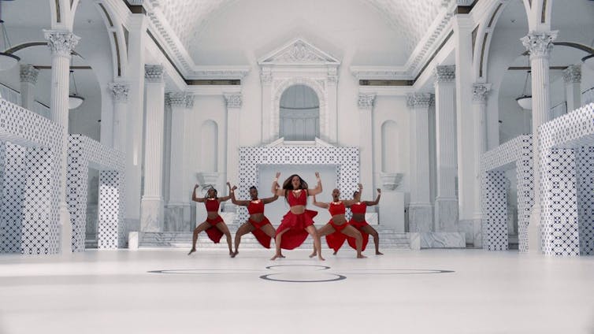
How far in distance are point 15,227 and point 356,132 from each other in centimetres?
1476

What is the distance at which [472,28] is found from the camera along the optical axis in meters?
18.9

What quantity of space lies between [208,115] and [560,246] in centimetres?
1618

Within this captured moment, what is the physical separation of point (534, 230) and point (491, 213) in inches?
94.0

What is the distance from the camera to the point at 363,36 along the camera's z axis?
86.4 feet

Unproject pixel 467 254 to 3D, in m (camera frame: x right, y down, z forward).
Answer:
(3.78, 1.93, 13.75)

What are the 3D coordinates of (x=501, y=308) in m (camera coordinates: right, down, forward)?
(1.20, 0.83, 3.65)

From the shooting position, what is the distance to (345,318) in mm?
3244

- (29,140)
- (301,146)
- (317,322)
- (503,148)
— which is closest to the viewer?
(317,322)

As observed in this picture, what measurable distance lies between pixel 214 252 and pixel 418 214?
12.8 meters

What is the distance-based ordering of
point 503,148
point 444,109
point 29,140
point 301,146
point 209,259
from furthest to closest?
point 301,146
point 444,109
point 503,148
point 29,140
point 209,259

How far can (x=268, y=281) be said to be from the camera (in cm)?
570

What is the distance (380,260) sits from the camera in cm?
1032

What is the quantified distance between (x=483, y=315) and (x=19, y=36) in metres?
20.5

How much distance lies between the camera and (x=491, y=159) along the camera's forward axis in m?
16.9

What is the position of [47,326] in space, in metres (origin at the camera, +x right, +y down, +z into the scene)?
(-1.19, 0.76, 2.96)

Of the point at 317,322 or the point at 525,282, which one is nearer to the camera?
the point at 317,322

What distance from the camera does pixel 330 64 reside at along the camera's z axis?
25.9 m

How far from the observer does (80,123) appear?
30125 mm

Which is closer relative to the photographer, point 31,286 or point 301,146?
point 31,286

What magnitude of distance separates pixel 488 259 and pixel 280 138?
1552 cm

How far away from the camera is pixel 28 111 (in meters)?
12.5

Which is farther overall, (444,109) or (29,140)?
(444,109)
